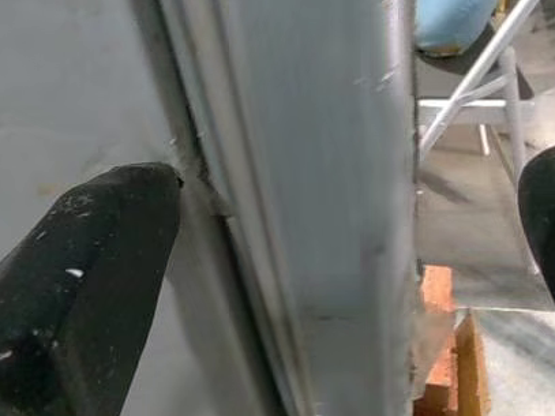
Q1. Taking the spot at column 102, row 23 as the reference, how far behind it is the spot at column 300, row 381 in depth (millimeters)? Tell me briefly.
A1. Depth difference is 63 mm.

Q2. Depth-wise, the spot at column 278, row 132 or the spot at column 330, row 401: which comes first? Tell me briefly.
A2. It looks like the spot at column 278, row 132 is nearer.

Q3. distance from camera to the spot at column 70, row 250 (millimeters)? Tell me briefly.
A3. Around 72 mm.

